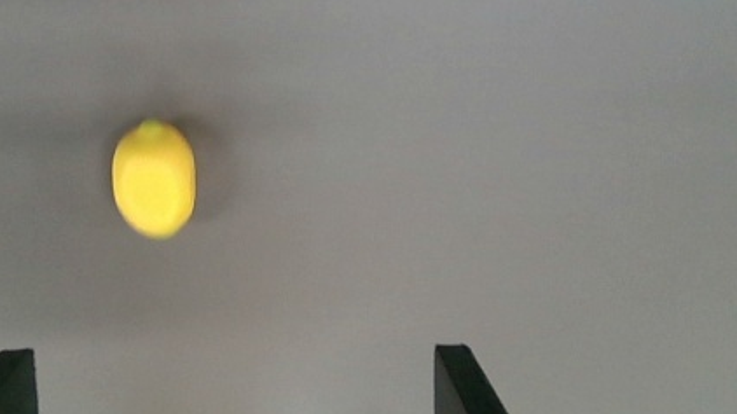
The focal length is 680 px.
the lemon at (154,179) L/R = Left
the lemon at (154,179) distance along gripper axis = 32 cm
